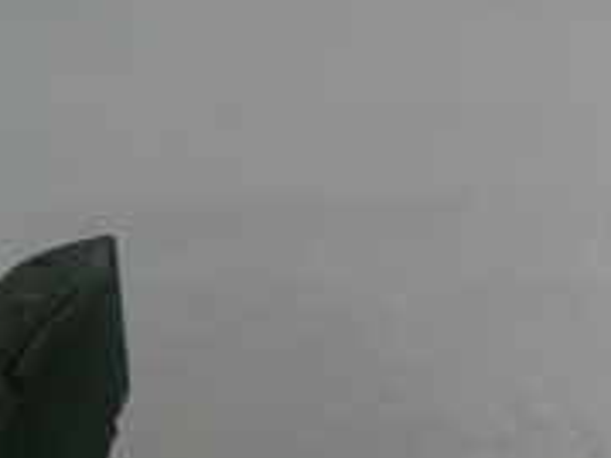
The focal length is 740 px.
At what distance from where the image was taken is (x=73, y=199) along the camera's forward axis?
169mm

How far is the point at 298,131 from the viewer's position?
7.43 inches

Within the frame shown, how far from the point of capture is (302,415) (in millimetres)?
138

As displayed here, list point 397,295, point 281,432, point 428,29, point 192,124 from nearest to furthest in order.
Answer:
point 281,432, point 397,295, point 192,124, point 428,29

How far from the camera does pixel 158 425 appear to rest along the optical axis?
5.33 inches

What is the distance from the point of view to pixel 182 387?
140mm

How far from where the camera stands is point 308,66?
20.6 cm

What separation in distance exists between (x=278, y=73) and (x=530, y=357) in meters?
0.102

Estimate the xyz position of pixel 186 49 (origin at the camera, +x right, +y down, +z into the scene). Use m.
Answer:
(-0.032, -0.049, 0.206)

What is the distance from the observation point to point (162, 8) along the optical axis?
0.715 ft

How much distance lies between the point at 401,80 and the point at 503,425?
0.103m

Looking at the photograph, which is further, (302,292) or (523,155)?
(523,155)

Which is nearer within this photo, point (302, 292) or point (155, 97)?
point (302, 292)

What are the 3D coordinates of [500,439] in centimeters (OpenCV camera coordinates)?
(3.7, 4.0, 13.7)

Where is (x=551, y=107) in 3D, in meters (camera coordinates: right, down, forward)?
(0.067, -0.033, 0.202)

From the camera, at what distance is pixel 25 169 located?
0.174 metres

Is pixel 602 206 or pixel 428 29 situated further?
pixel 428 29

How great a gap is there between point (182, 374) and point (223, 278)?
2.4 centimetres

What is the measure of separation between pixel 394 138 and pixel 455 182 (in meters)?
0.020

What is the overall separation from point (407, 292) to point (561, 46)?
4.24 inches

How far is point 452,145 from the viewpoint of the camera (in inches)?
7.44

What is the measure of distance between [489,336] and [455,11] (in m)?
0.117

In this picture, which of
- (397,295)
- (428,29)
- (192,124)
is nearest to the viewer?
(397,295)
